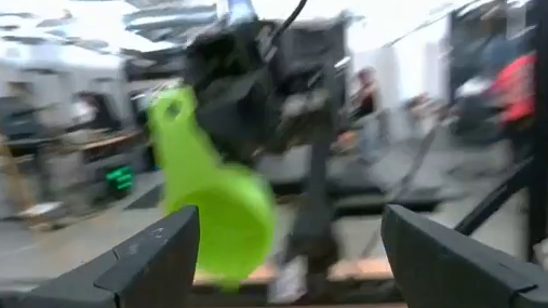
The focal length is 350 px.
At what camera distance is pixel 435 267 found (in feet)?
0.265

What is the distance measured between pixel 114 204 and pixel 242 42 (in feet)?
15.547

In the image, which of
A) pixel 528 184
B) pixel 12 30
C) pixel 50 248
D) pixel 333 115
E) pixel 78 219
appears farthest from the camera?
pixel 12 30

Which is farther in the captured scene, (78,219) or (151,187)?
(151,187)

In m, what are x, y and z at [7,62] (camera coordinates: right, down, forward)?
(-3.644, -1.254, 4.615)

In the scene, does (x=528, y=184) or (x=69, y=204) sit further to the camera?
(x=69, y=204)

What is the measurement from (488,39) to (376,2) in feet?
5.025

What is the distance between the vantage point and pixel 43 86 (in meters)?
4.815

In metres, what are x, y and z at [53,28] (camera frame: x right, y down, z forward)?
(-3.052, -1.734, 4.730)

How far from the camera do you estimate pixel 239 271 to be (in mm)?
265

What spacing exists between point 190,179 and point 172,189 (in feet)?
0.051

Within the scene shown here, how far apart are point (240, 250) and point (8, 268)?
3.382 meters

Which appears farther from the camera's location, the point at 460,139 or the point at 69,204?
the point at 460,139

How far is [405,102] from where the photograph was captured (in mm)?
4954

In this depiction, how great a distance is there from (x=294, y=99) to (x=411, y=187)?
870 mm

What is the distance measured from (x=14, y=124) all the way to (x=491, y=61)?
19.319 ft

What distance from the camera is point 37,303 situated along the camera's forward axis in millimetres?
40

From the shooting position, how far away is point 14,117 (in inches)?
147.39

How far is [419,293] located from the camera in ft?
0.287

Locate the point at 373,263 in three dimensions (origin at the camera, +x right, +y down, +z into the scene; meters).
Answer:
(0.207, 0.228, 0.731)

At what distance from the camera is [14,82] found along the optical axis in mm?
4654

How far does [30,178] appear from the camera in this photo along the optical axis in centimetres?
414.3

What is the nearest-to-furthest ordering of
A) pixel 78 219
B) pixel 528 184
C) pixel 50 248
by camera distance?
pixel 528 184 < pixel 50 248 < pixel 78 219
